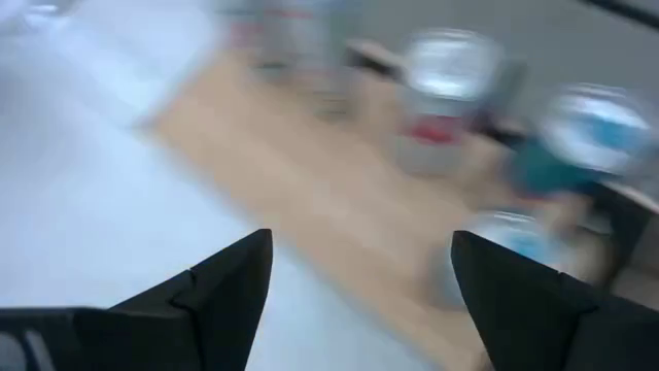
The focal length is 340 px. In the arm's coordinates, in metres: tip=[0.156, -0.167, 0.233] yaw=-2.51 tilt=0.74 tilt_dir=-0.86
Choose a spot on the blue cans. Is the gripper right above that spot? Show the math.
Blue cans: pixel (596, 123)
Where the gripper would land: (360, 289)
Offset right in the image ≈ 0.130 m
Offset up in the image ≈ 0.076 m
Image right, in the arm's axes = (cos(yaw), sin(yaw)) = (cos(-2.51), sin(-2.51)) = (-0.807, -0.590)
Image up, in the arm's axes = (-sin(yaw), cos(yaw)) = (0.590, -0.807)
Move = offset right × image right + offset up × image up = 0.130 × (-0.807, -0.590) + 0.076 × (0.590, -0.807) = (-0.060, -0.138) m
Goal = tip + move = (0.156, -0.167) + (-0.060, -0.138) = (0.096, -0.305) m
Distance to move = √((-0.060)² + (-0.138)²) = 0.150 m
Lined up (within 0.02 m)? 0.150 ≥ 0.02, so no
